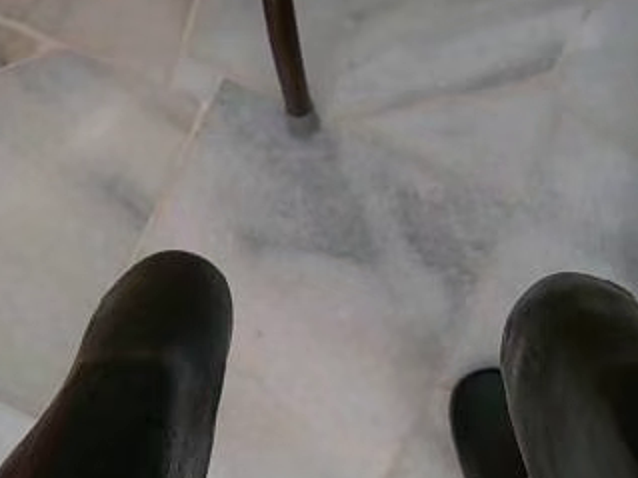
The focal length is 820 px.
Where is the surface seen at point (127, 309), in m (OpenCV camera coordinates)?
(-0.021, 0.008, 0.090)

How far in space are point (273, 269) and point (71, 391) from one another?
1.954 ft

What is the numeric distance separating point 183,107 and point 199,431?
2.063 feet

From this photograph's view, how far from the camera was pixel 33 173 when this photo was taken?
70.5cm

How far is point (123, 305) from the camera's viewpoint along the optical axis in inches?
3.59

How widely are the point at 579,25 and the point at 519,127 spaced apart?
0.094 m

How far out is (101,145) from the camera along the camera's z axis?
2.292 ft

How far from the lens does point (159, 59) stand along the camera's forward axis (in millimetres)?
699

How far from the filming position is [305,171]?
673 millimetres

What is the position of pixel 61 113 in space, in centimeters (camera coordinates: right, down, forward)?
(-22.4, -10.8, 70.7)

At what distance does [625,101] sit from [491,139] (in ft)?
0.354

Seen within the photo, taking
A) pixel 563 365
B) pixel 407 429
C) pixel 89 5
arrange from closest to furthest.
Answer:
pixel 563 365, pixel 407 429, pixel 89 5

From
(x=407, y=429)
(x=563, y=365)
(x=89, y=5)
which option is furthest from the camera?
(x=89, y=5)

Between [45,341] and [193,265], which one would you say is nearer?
[193,265]

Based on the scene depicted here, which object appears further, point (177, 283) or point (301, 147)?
point (301, 147)

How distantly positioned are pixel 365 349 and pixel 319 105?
8.01 inches

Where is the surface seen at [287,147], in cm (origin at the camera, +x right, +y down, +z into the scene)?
(-2.7, -7.5, 67.7)

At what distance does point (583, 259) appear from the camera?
639 millimetres

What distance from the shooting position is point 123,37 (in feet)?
2.315

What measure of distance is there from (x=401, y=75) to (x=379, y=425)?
0.283 meters

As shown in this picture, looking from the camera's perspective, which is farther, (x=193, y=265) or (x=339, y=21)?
(x=339, y=21)

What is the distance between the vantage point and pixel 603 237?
63.9cm

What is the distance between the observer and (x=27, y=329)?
690mm
